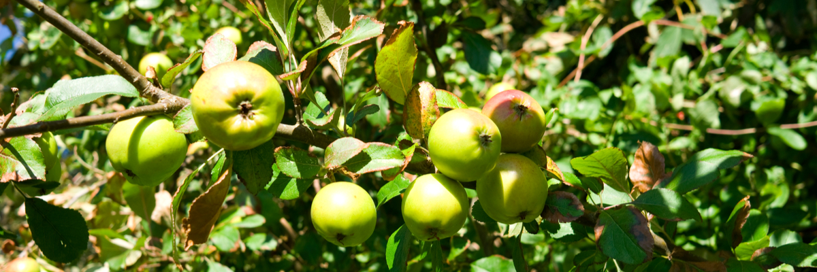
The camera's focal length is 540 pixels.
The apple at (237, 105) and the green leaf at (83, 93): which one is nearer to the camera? The apple
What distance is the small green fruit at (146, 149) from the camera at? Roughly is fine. Around 0.41 m
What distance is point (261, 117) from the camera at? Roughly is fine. Around 0.38 m
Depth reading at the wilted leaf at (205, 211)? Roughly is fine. Around 0.41 m
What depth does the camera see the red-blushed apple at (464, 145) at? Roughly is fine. Around 0.39 m
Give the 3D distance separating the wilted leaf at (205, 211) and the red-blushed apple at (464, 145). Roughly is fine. Around 0.20 m
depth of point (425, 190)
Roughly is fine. Around 0.41 m
